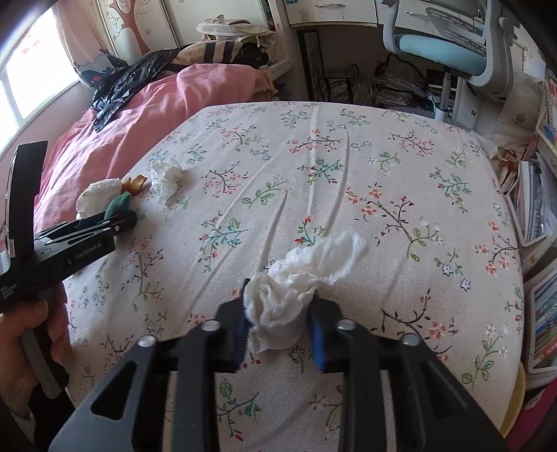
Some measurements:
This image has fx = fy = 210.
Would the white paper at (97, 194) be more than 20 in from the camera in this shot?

No

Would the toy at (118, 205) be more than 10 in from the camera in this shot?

No

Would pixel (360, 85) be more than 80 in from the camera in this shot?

No

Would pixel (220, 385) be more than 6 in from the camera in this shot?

No

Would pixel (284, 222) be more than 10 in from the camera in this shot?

No

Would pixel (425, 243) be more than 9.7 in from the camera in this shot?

No

